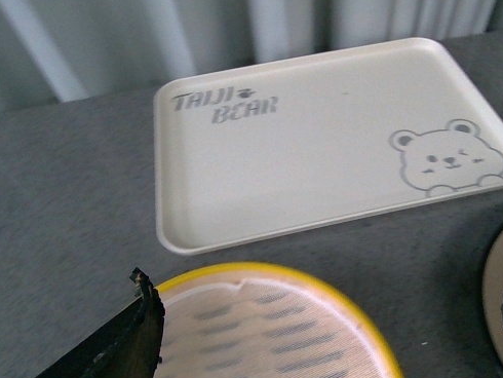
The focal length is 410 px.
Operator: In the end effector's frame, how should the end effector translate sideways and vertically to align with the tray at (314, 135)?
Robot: right by 1.8 centimetres, down by 8.9 centimetres
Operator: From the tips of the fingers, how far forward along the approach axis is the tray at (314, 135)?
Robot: 39.4 centimetres
